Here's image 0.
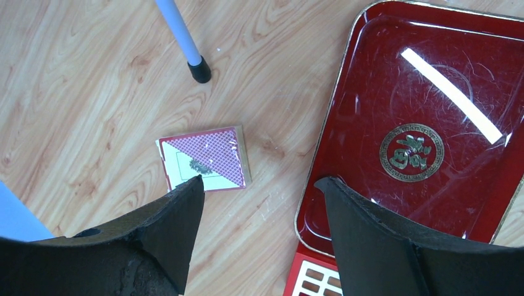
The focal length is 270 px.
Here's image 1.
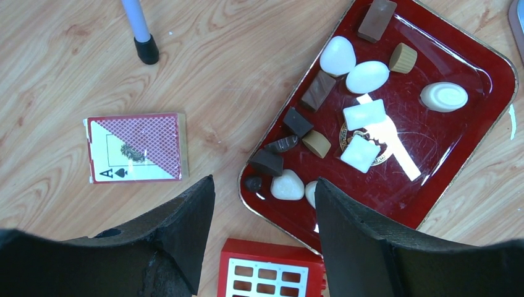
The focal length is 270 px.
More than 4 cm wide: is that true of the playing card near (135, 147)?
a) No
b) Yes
b
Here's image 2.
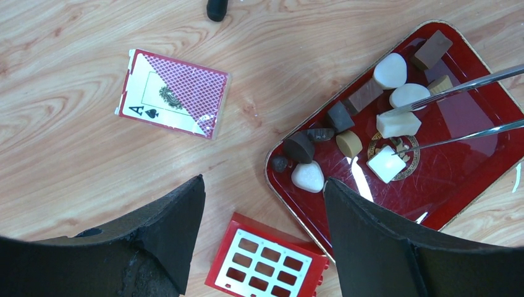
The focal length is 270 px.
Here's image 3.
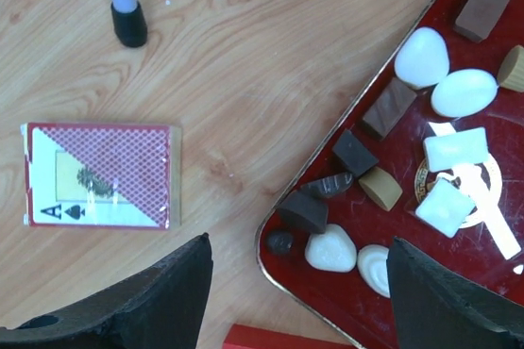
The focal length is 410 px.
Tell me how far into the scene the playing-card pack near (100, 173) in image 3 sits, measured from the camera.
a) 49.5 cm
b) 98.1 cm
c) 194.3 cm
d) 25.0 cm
d
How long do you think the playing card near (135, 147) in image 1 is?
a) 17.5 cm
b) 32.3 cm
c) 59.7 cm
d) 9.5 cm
d
